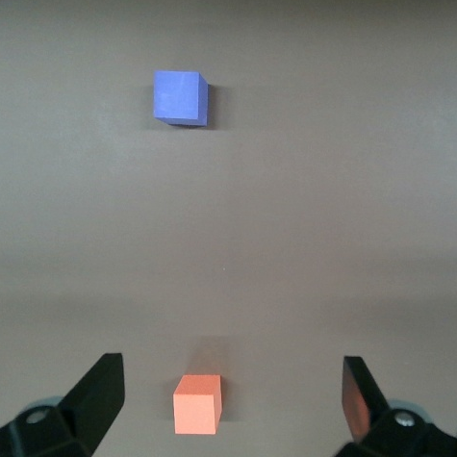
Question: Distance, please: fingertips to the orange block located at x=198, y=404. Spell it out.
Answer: Forty-four centimetres

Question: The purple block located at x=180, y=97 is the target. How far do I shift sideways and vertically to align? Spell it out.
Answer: Nine centimetres to the left / nineteen centimetres up

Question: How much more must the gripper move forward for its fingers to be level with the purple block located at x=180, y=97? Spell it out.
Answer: Thirty-five centimetres

